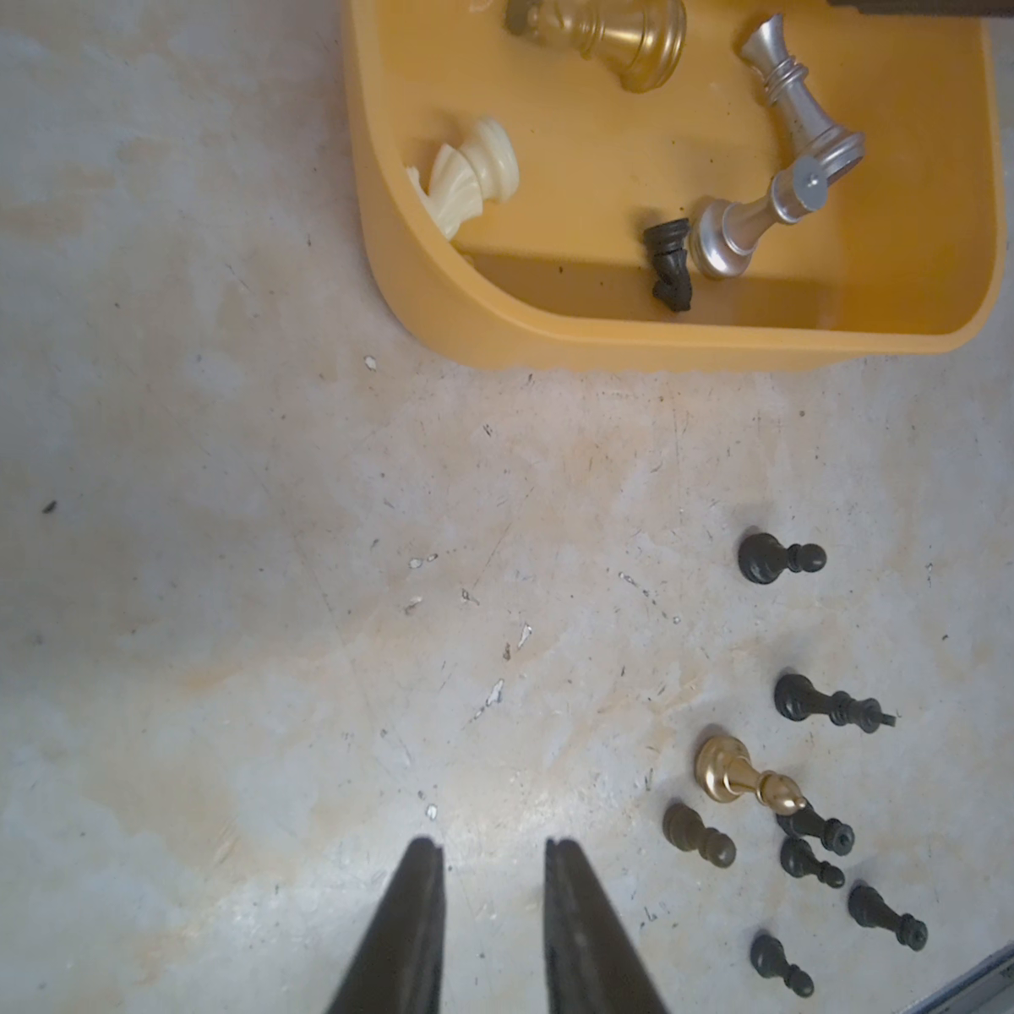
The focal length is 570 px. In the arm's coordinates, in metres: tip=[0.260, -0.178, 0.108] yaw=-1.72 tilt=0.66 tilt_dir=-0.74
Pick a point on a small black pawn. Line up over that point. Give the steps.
Small black pawn: at (765, 558)
Spot straight below the gripper: (353, 717)
Gap right in the image ≈ 0.169 m
Gap up in the image ≈ 0.049 m
Image right, in the arm's axes = (cos(yaw), sin(yaw)) = (cos(-1.72), sin(-1.72)) = (-0.149, -0.989)
Image up, in the arm's axes = (-sin(yaw), cos(yaw)) = (0.989, -0.149)
Move = gap right × image right + gap up × image up = 0.169 × (-0.149, -0.989) + 0.049 × (0.989, -0.149) = (0.023, -0.174) m
Target = tip + move = (0.260, -0.178) + (0.023, -0.174) = (0.283, -0.352) m
Length of the move = √(0.023² + (-0.174)²) = 0.176 m
Lined up before the move (within 0.02 m)? 0.176 ≥ 0.02, so no
